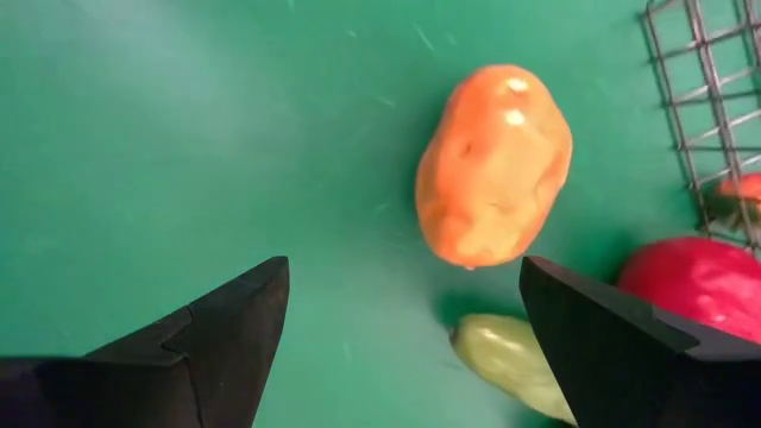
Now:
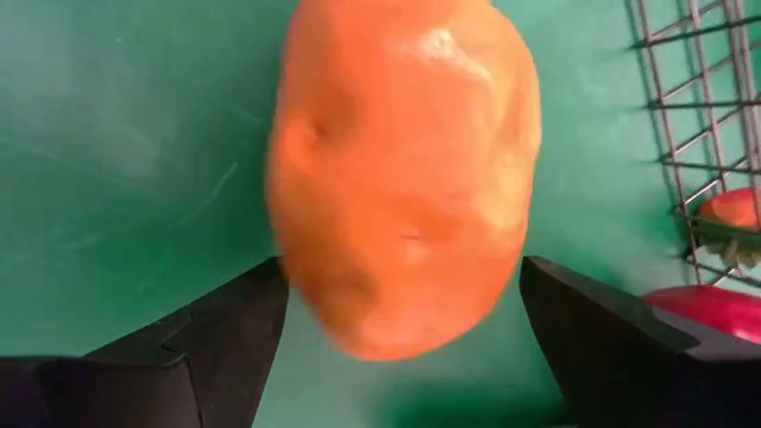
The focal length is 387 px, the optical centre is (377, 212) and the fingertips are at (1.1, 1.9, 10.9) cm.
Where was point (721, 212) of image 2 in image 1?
[729, 190]
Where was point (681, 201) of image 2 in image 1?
[694, 181]
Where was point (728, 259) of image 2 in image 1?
[734, 228]
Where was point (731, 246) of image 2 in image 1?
[735, 216]
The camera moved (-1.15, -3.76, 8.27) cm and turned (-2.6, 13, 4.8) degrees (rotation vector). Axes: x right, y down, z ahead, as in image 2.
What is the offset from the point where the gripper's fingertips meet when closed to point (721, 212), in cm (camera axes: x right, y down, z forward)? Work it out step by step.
In image 1: (729, 190)
Lens distortion: small
Without the rotation = (729, 190) rotated by (2.6, -13, -4.8) degrees = (592, 155)
Parallax in x = 592 − 721 = -129 px
Pixels from centre = 592 − 377 = 215 px
Depth = (focal length × move right − pixels from centre × move ahead) / parallax = (387 × (-1.15) − 215 × 8.27) / (-129) = (-445.05 − 1778.05) / (-129) = -2223.1 / (-129) = 17.2 cm
Right of the camera ≈ 15.5 cm
Down from the camera ≈ 0.0 cm
Offset = (right, down, depth) − fingertips = (15.5, 0.0, 17.2) − (1.1, 1.9, 10.9) = (14.4, -1.9, 6.3) cm
If I closed now, would that point be between the fingertips? no
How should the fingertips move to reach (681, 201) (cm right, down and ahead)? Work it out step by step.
In image 1: (694, 181)
Lens distortion: small
Without the rotation = (694, 181) rotated by (2.6, -13, -4.8) degrees = (566, 149)
Parallax in x = 566 − 681 = -115 px
Pixels from centre = 566 − 377 = 189 px
Depth = (focal length × move right − pixels from centre × move ahead) / parallax = (387 × (-1.15) − 189 × 8.27) / (-115) = (-445.05 − 1563.03) / (-115) = -2008.08 / (-115) = 17.5 cm
Right of the camera ≈ 14.0 cm
Down from the camera ≈ -0.5 cm
Offset = (right, down, depth) − fingertips = (14.0, -0.5, 17.5) − (1.1, 1.9, 10.9) = (12.9, -2.4, 6.6) cm
If I closed now, would that point be between the fingertips? no
